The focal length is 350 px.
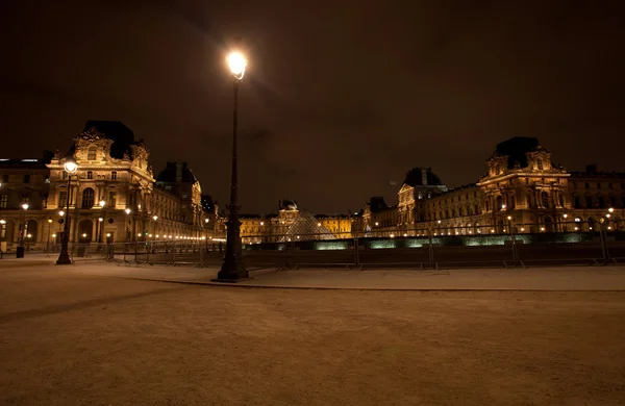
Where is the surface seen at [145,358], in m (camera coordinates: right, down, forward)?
(-1.84, 1.71, 3.80)

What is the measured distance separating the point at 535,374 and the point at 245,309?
475cm

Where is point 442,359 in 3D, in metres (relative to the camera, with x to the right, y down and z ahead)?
(1.35, 1.63, 3.60)

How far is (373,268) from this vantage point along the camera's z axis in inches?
572

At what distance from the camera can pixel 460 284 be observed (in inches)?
352

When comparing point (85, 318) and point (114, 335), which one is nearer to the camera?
point (114, 335)

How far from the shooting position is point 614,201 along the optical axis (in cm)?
7856

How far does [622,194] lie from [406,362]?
10290 centimetres

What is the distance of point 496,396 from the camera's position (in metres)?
2.75

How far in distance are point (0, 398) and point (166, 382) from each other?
4.17 feet

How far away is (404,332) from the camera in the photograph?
4.67 meters

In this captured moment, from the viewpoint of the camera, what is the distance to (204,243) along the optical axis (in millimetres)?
17359

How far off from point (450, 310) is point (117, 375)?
5.05m

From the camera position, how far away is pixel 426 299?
723 cm

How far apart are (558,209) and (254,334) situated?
3377 inches

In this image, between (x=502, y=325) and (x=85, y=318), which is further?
(x=85, y=318)

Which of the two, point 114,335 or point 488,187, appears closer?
point 114,335

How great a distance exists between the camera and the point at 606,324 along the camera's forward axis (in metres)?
4.81

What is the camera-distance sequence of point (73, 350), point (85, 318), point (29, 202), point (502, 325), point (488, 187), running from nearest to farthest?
point (73, 350), point (502, 325), point (85, 318), point (29, 202), point (488, 187)

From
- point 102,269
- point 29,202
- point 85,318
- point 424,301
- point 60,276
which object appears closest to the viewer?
point 85,318

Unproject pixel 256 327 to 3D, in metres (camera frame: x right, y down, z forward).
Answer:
(-0.83, 1.86, 5.17)

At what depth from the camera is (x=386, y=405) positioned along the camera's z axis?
2.63m

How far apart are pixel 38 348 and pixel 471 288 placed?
26.8 feet
